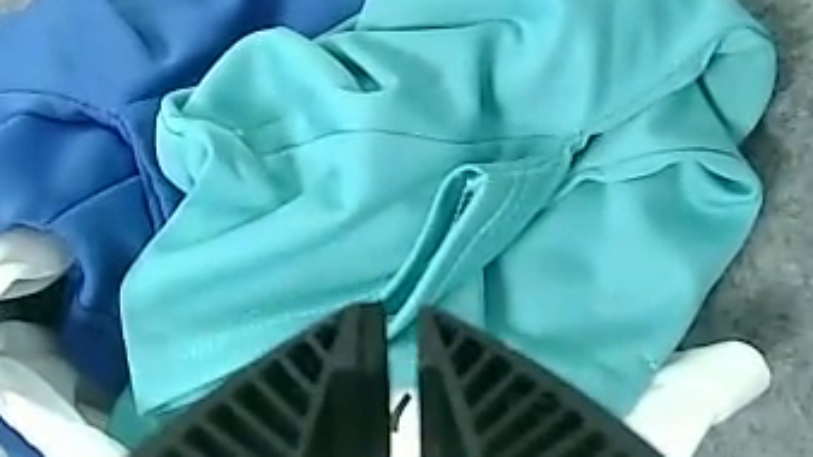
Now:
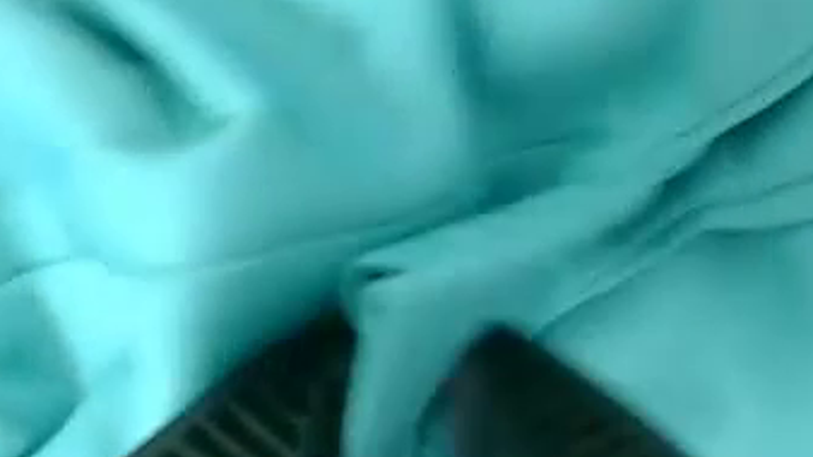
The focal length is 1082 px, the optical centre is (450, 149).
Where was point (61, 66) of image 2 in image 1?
[320, 62]
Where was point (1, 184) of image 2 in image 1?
[286, 112]
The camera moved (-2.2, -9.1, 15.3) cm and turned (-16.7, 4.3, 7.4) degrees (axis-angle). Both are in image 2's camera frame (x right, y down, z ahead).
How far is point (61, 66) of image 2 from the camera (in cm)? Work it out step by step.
In image 1: (320, 62)
Lens distortion: small
Corrected for the turn = (320, 62) rotated by (16.7, -4.3, -7.4) degrees = (192, -250)
Disparity in y = -250 − 66 = -316 px
Pixels from centre = -250 − 149 = -399 px
Depth = (focal length × move down − pixels from centre × move ahead) ÷ disparity = (1082 × (-9.1) − (-399) × 15.3) ÷ (-316) = (-9846.2 − (-6104.7)) ÷ (-316) = -3741.5 ÷ (-316) = 11.8 cm
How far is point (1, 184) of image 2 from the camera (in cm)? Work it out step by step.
In image 1: (286, 112)
Lens distortion: small
Corrected for the turn = (286, 112) rotated by (16.7, -4.3, -7.4) degrees = (166, -190)
Disparity in y = -190 − 184 = -374 px
Pixels from centre = -190 − 149 = -339 px
Depth = (focal length × move down − pixels from centre × move ahead) ÷ disparity = (1082 × (-9.1) − (-339) × 15.3) ÷ (-374) = (-9846.2 − (-5186.7)) ÷ (-374) = -4659.5 ÷ (-374) = 12.5 cm
